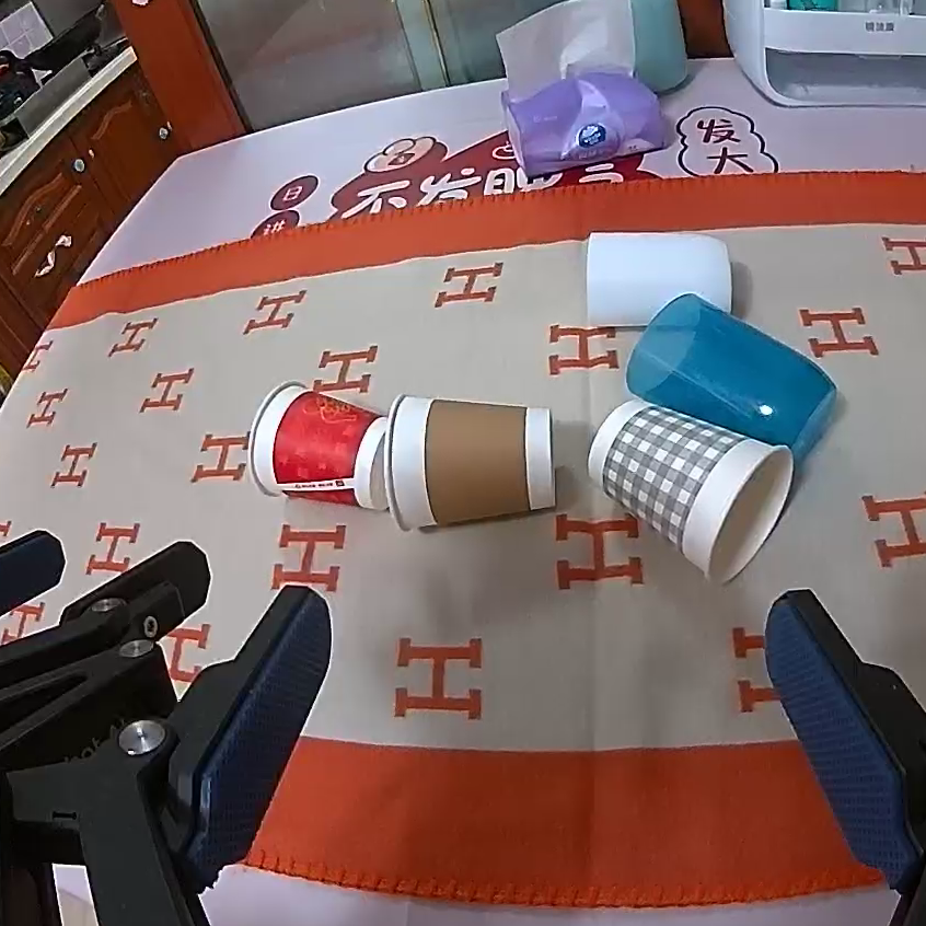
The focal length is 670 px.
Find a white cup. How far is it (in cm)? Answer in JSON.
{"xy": [636, 273], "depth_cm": 42.2}
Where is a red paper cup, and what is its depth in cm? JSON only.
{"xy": [313, 446], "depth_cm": 36.9}
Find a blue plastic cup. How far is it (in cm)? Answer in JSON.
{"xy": [696, 362], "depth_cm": 36.2}
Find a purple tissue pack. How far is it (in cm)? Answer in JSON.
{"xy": [593, 115], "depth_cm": 56.9}
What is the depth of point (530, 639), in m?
0.340
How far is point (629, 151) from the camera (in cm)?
59.5
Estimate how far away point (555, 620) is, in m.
0.345
